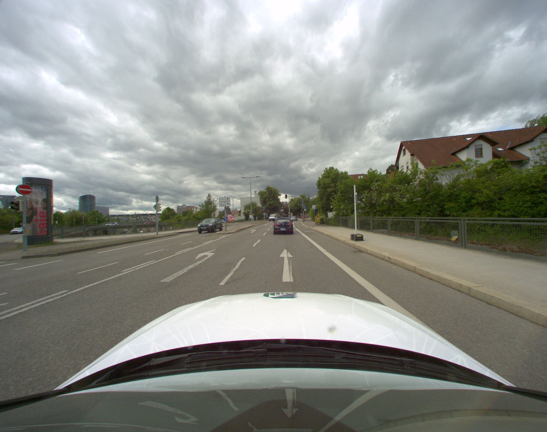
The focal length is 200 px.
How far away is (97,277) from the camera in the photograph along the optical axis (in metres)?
5.67

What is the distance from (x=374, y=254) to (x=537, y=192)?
14.2 meters

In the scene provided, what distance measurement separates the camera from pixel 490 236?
1491 cm

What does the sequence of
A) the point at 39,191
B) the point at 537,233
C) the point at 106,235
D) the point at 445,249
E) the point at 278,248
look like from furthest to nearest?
1. the point at 106,235
2. the point at 39,191
3. the point at 537,233
4. the point at 278,248
5. the point at 445,249

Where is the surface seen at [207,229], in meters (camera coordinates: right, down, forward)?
(-7.79, 1.63, 22.74)

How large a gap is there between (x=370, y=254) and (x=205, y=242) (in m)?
10.0

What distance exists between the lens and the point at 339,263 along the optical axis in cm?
644

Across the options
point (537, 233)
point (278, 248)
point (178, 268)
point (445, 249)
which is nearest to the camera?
point (178, 268)

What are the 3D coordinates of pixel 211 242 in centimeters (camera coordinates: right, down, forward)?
(-428, 175, 1326)

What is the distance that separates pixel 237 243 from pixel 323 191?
18.3 m

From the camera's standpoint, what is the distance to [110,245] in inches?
532

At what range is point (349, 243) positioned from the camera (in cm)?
1064

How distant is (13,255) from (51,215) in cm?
554

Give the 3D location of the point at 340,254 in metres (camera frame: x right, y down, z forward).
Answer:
(2.51, 1.58, 8.19)

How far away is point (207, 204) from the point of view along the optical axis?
48.6 meters

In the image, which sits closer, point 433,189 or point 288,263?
point 288,263

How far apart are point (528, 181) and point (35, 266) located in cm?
2592

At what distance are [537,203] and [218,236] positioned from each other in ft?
71.7

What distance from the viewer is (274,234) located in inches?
684

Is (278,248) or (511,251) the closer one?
(511,251)

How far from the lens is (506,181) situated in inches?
540

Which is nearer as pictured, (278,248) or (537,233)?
(278,248)

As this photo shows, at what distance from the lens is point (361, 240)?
1083cm
